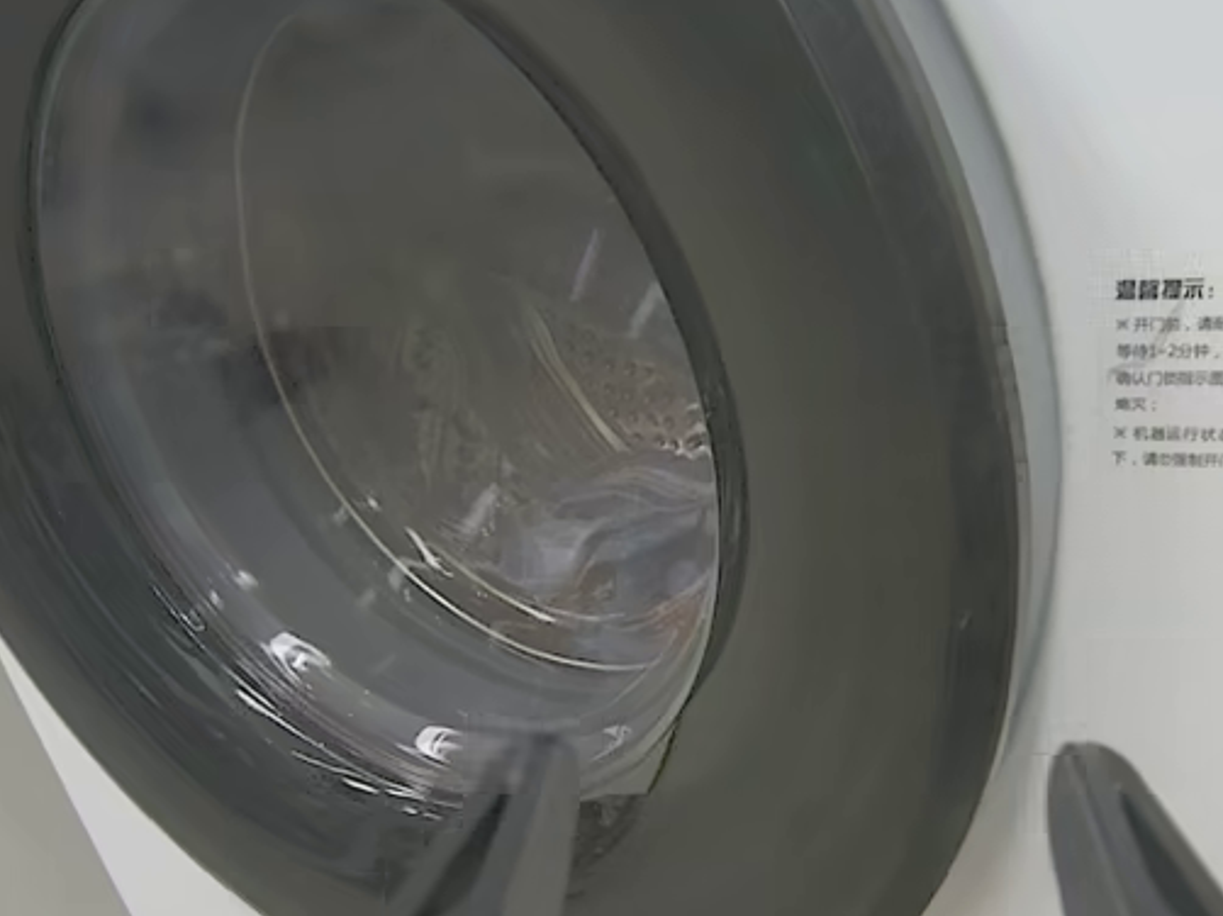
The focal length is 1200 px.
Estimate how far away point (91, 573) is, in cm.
47.8
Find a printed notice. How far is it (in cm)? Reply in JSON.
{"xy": [1180, 339], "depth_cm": 27.5}
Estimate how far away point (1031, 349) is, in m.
0.276
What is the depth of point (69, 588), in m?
0.479
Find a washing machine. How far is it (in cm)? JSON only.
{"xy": [595, 3], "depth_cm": 25.1}
